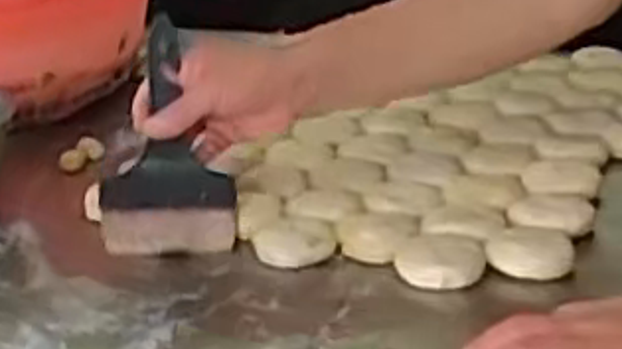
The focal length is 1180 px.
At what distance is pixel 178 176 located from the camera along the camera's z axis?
0.86 meters

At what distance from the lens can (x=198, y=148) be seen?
0.90 m

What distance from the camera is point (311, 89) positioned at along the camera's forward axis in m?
0.86

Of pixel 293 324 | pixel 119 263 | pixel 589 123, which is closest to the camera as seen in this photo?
pixel 293 324

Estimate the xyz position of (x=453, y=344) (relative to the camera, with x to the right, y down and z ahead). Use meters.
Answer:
(0.086, 0.103, 0.736)

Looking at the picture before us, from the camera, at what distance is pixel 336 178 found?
91.4 cm

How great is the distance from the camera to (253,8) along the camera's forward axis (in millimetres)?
1396

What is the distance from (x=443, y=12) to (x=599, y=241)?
0.20 metres

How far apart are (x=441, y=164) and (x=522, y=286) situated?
0.16m

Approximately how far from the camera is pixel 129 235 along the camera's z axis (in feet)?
2.77

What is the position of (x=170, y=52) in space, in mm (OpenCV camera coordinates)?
(-106, -93, 890)

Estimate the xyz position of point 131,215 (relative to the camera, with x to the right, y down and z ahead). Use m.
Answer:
(-0.130, 0.030, 0.846)

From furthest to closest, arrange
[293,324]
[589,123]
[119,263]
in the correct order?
[589,123]
[119,263]
[293,324]

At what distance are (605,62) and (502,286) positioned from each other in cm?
36.5

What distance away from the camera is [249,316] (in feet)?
2.49

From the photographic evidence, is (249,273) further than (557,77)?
No

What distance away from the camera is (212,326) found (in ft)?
2.45

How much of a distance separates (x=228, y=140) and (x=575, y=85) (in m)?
0.33

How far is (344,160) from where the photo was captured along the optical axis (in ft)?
3.10

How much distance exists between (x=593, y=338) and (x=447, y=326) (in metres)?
0.12

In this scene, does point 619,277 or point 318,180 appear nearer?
point 619,277

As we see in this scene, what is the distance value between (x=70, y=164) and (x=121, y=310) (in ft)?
0.83

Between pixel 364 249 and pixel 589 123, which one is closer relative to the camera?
pixel 364 249
